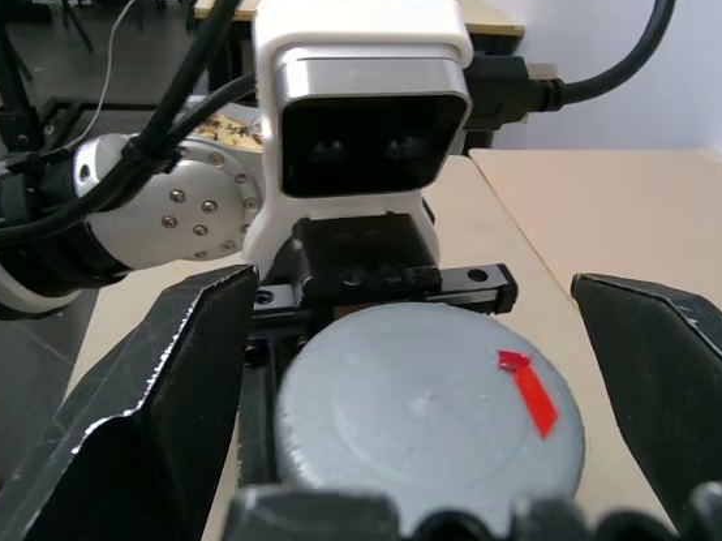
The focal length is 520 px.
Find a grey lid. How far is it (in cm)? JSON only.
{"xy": [399, 404], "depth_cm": 8.6}
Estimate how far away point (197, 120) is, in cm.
13.5
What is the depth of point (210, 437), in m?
0.074
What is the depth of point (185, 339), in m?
0.068
